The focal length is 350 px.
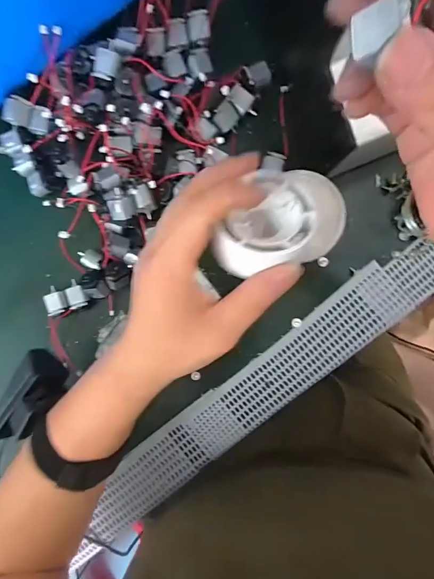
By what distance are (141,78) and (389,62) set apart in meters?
0.239

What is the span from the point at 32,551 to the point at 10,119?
33.4 centimetres

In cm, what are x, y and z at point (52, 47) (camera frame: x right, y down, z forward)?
(-12.6, -18.1, 27.0)

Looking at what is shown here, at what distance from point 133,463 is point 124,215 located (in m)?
0.223

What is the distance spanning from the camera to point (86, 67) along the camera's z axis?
0.888ft

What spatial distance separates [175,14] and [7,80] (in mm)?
146

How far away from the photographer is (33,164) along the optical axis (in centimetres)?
29.2

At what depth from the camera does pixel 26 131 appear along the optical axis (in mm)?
295

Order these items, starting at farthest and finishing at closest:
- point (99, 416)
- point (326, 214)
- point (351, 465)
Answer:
point (351, 465) → point (326, 214) → point (99, 416)

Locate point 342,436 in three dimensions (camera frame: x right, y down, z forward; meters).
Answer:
(0.113, 0.136, 0.315)

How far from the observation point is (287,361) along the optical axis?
0.315 metres

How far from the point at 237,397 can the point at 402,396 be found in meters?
0.209

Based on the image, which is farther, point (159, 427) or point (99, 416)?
point (159, 427)

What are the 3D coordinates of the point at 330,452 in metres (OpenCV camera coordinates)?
(0.099, 0.145, 0.302)

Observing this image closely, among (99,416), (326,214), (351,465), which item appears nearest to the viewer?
(99,416)

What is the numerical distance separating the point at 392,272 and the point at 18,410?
1.059ft

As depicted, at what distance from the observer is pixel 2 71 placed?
10.50 inches

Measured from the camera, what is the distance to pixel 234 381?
313 mm

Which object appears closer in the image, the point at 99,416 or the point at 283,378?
the point at 99,416

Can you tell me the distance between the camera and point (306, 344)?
317mm

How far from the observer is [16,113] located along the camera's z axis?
0.283 m

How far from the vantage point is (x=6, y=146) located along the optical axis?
0.293 meters

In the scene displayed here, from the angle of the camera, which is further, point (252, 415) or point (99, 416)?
point (252, 415)
